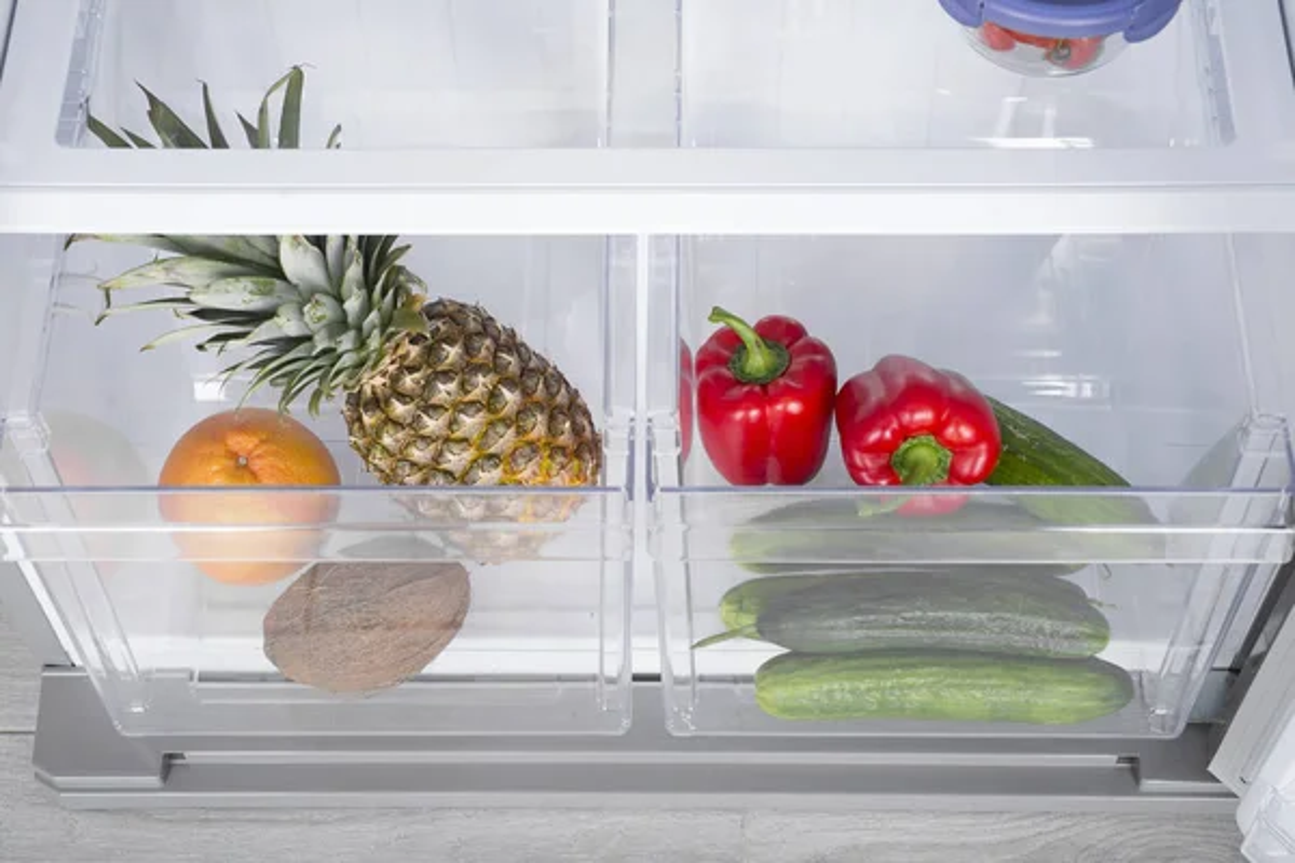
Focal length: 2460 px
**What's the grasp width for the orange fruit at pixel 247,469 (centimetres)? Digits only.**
10

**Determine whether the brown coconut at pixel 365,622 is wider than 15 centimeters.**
No.

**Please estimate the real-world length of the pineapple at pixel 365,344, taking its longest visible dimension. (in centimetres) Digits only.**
34

